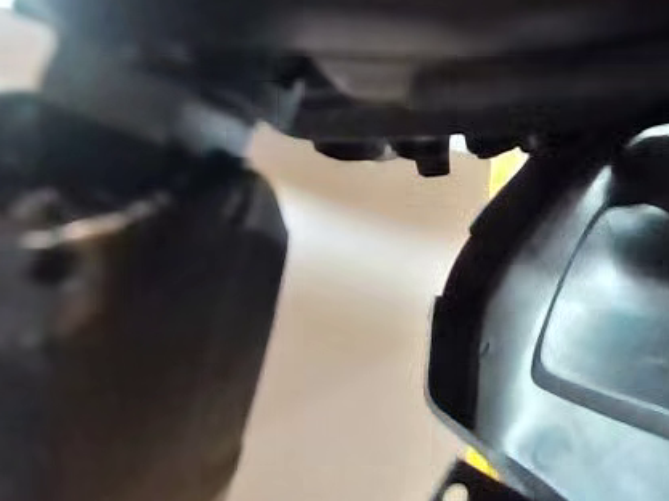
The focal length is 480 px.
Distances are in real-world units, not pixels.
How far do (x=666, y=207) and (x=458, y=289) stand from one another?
6.0 centimetres

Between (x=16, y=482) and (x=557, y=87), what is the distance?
0.241 feet

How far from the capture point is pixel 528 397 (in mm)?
97

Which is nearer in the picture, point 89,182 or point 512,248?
point 89,182

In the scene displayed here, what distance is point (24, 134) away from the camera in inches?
2.09

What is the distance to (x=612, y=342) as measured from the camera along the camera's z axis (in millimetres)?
81

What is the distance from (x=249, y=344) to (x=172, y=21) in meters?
0.042

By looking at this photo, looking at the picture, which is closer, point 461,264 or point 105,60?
point 105,60

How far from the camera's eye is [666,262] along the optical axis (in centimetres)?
7.7

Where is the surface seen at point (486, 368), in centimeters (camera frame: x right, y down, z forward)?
(3.7, 2.9, 11.5)

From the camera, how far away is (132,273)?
5.4 centimetres

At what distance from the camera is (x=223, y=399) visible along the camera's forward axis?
7.1 cm

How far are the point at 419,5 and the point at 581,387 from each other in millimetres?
72

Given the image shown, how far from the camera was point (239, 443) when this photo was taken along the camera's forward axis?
0.263 ft

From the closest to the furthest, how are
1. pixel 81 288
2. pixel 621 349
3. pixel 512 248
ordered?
pixel 81 288 < pixel 621 349 < pixel 512 248

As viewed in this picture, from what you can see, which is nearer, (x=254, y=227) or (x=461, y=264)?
(x=254, y=227)

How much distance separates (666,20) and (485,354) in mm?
86

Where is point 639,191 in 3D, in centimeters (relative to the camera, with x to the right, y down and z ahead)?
(6.1, -1.2, 8.9)

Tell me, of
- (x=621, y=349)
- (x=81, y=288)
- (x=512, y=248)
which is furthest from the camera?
(x=512, y=248)

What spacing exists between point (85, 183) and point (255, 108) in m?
0.022

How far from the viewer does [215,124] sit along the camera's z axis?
0.206ft

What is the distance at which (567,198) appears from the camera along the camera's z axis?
0.106 meters

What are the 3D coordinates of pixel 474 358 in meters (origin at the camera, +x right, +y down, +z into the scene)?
(0.036, 0.028, 0.121)
